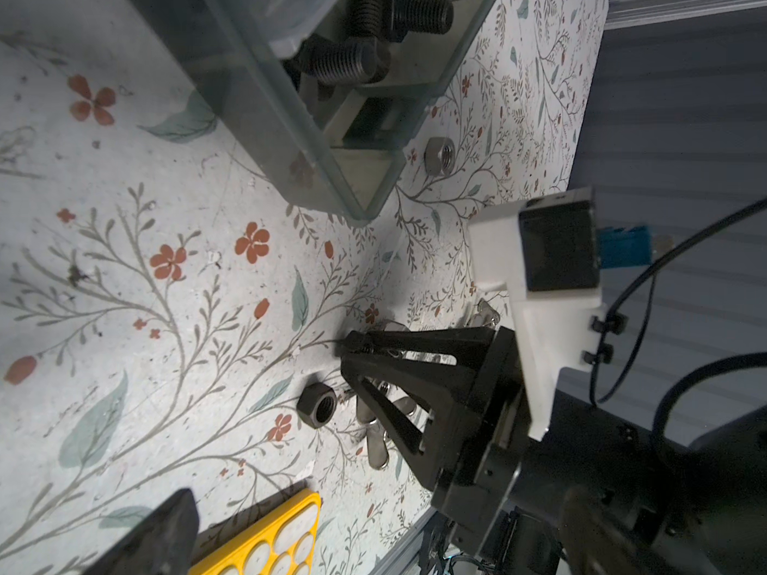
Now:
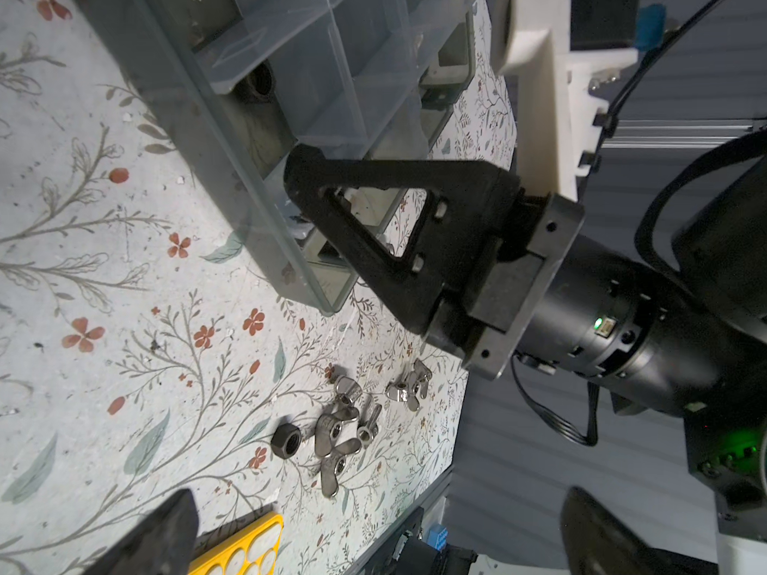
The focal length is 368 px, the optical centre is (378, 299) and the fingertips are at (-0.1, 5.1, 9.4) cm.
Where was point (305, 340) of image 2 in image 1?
[335, 273]
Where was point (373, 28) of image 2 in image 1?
out of view
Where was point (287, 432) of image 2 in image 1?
[317, 394]
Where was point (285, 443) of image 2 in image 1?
[314, 409]
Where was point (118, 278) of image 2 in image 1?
out of view
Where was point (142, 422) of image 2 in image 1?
[78, 392]
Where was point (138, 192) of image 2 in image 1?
out of view
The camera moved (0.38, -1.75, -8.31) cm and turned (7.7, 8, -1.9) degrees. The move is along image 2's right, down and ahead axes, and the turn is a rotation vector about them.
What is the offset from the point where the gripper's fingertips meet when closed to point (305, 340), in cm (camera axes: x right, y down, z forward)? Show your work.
Same point in image 1: (335, 273)
Lens distortion: small
Without the rotation = (335, 273) rotated by (-7.7, -8, 1.9) degrees = (282, 320)
Disparity in x = 282 − 305 = -23 px
Pixels from centre = 282 − 378 = -96 px
Depth = (focal length × move right − pixels from centre × move ahead) ÷ disparity = (368 × 0.38 − (-96) × (-8.31)) ÷ (-23) = (139.84 − 797.76) ÷ (-23) = -657.92 ÷ (-23) = 28.6 cm
Right of the camera ≈ -5.7 cm
Down from the camera ≈ 3.0 cm
Offset = (right, down, depth) − fingertips = (-5.7, 3.0, 28.6) − (-0.1, 5.1, 9.4) = (-5.6, -2.1, 19.2) cm
Between the fingers? no
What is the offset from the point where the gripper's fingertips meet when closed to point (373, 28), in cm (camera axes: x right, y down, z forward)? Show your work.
Same point in image 1: out of view, so can't triangulate
Depth ≈ 23.3 cm
Right of the camera ≈ -0.4 cm
Down from the camera ≈ -16.1 cm
Offset = (right, down, depth) − fingertips = (-0.4, -16.1, 23.3) − (-0.1, 5.1, 9.4) = (-0.3, -21.2, 13.9) cm
Between the fingers? no
